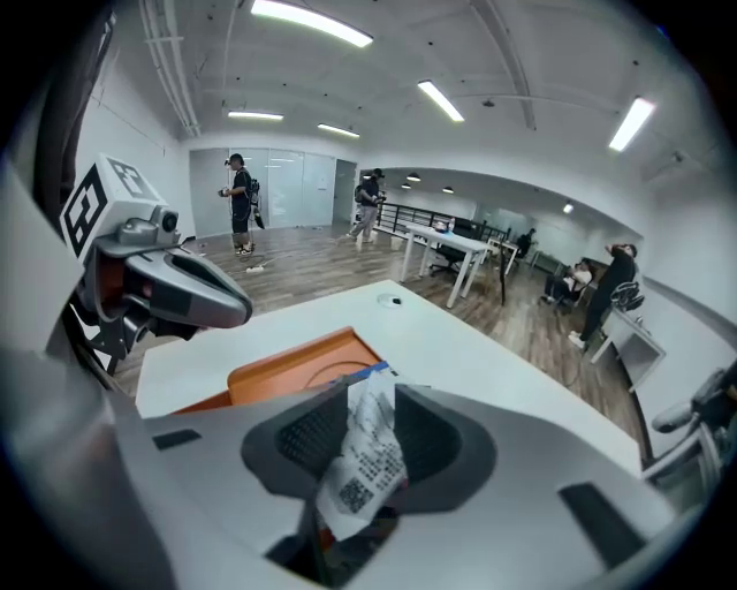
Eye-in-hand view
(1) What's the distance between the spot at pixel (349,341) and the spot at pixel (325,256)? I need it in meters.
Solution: 2.92 m
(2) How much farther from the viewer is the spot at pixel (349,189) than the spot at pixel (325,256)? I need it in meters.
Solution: 2.64 m
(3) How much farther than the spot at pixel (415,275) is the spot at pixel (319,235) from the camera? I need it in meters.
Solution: 1.60 m
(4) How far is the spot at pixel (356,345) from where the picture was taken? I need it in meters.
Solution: 0.19 m
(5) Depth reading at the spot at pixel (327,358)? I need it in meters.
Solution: 0.17 m
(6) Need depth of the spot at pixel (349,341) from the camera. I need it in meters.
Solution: 0.19 m
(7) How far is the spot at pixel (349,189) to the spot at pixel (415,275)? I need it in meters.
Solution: 4.83 m
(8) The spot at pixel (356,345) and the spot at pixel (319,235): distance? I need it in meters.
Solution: 4.50 m
